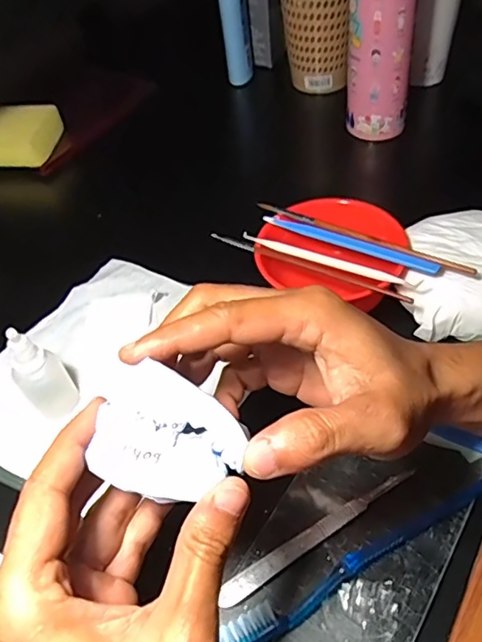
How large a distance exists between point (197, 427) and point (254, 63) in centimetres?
61.6

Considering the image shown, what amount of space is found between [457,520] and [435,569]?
32mm

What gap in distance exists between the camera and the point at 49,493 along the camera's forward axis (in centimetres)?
21.2

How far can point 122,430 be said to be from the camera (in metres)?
0.218

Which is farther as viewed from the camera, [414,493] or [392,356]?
[414,493]

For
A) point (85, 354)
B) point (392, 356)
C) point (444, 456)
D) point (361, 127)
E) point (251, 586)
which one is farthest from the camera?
point (361, 127)

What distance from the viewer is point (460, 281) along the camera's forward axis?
38.2cm

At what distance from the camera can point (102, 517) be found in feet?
0.816

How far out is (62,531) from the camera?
208mm

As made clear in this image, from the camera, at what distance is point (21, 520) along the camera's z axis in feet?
0.675

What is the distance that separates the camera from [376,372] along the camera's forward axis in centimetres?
23.9

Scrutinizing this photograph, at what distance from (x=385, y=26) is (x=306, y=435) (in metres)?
0.439

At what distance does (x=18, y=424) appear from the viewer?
38.5cm

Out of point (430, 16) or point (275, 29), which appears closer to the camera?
point (430, 16)

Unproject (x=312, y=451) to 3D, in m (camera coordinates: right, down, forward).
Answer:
(0.028, 0.052, 0.213)

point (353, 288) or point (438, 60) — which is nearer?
point (353, 288)

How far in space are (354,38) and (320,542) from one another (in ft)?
1.496

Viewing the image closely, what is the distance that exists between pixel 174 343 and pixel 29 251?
0.456m

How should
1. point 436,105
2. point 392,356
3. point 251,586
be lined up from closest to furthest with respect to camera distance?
point 392,356 → point 251,586 → point 436,105

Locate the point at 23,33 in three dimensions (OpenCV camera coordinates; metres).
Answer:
(-0.253, -0.335, 0.700)

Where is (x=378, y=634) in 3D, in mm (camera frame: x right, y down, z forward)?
(71, 164, 272)

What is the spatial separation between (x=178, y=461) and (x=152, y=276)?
274 millimetres

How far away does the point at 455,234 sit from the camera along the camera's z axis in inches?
16.31
